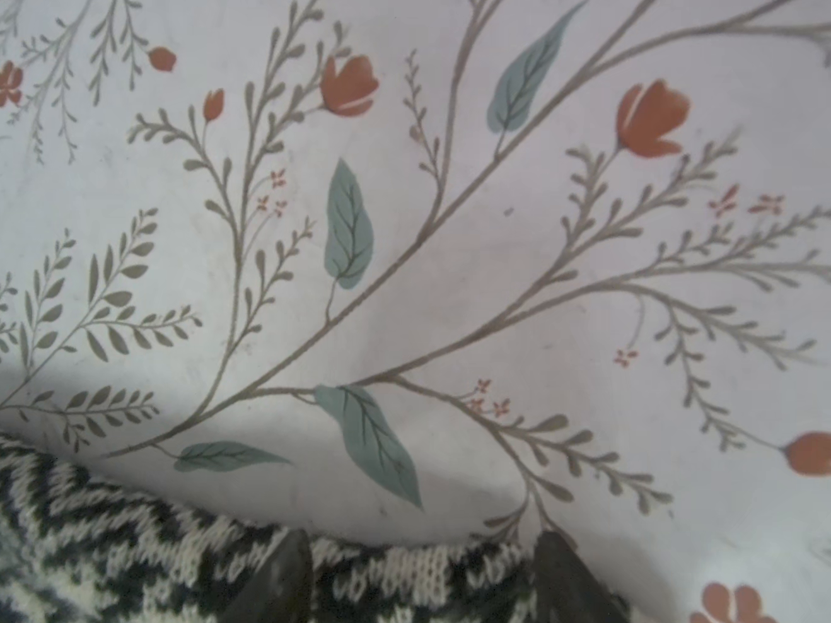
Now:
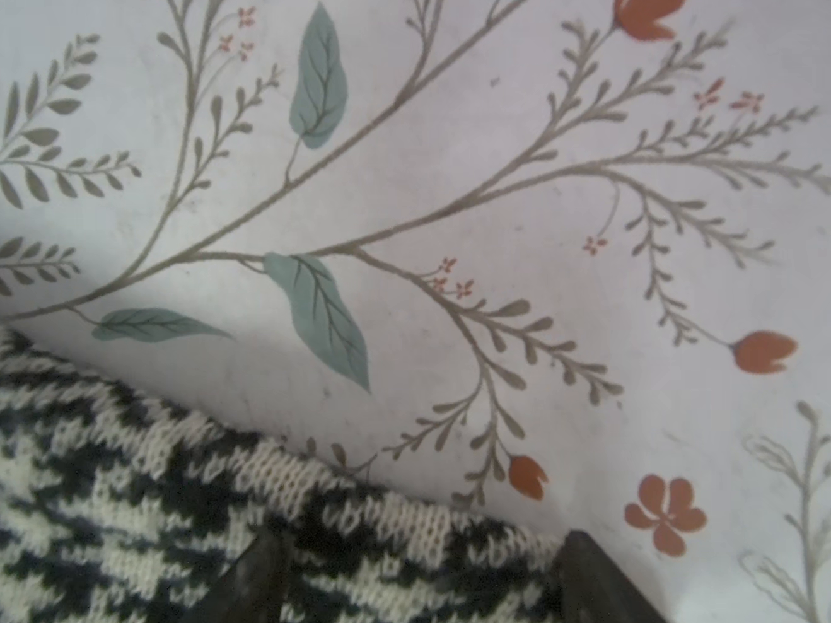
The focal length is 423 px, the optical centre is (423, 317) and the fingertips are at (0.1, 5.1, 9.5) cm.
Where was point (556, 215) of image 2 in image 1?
[583, 331]
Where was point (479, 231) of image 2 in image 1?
[510, 352]
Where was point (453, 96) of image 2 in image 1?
[471, 229]
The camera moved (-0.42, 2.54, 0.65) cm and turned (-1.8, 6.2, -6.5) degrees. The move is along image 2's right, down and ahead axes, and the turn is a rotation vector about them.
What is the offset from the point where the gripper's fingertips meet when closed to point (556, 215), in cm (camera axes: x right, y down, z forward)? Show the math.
Same point in image 1: (583, 331)
Lens distortion: small
With the camera's turn undone = (583, 331) rotated by (1.8, -6.2, 6.5) degrees = (531, 332)
Shift in y = 332 - 215 = 117 px
Pixels from centre = 332 - 317 = 15 px
Depth = (focal length × move down - pixels from centre × move ahead) / shift = (423 × 2.54 - 15 × 0.65) / 117 = (1074.42 - 9.75) / 117 = 1064.67 / 117 = 9.1 cm
Right of the camera ≈ 2.8 cm
Down from the camera ≈ -2.0 cm
From the fingertips = (right, down, depth) - fingertips = (2.8, -2.0, 9.1) - (0.1, 5.1, 9.5) = (2.7, -7.1, -0.4) cm
Between the fingers? no
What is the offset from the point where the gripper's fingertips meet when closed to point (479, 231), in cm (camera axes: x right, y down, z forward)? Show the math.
Same point in image 1: (510, 352)
Lens distortion: small, but non-square pixels can throw off triangulation
Depth ≈ 10.0 cm
Right of the camera = (x - centre x) × depth / focal length = (479 - 423) × 10.0 / 423 = 1.3 cm
Down from the camera = (y - centre y) × depth / focal length = (231 - 317) × 10.0 / 423 = -2.0 cm
From the fingertips = (right, down, depth) - fingertips = (1.3, -2.0, 10.0) - (0.1, 5.1, 9.5) = (1.2, -7.1, 0.5) cm
Between the fingers? no
